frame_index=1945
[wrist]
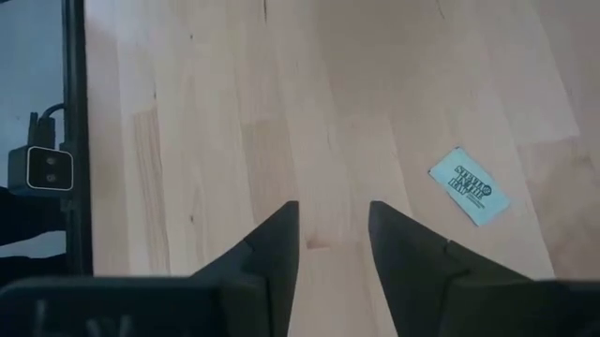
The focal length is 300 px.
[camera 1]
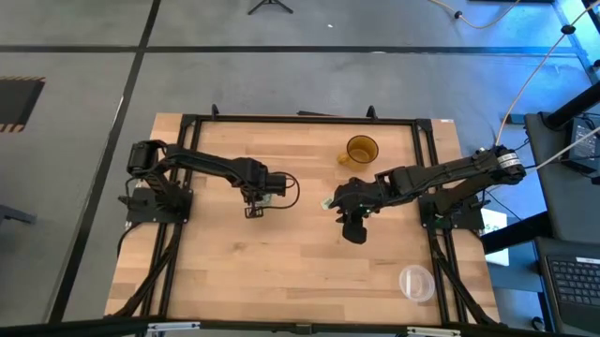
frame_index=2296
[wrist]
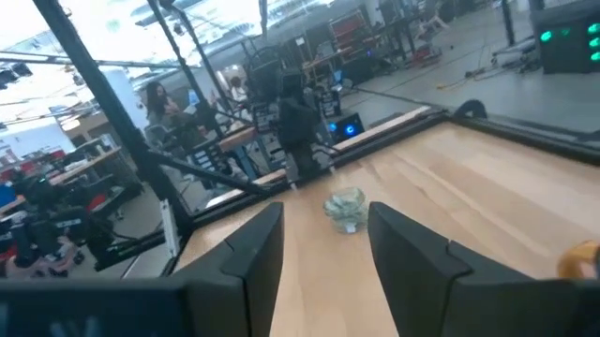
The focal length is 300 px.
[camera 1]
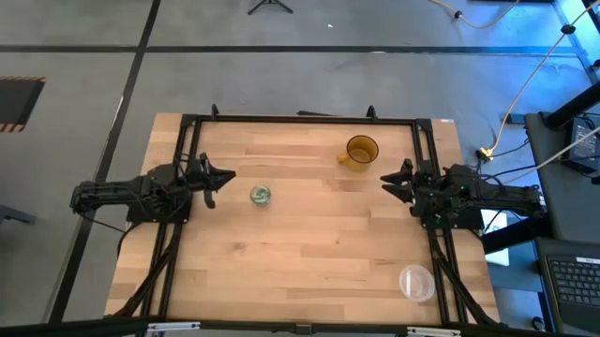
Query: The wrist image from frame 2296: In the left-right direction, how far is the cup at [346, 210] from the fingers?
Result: The off-center distance of the cup at [346, 210] from the gripper centerline is 2.5 in right.
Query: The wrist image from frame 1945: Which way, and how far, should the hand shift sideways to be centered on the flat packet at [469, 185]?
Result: The side-to-side move that centers the gripper on the flat packet at [469, 185] is 5.1 in right.
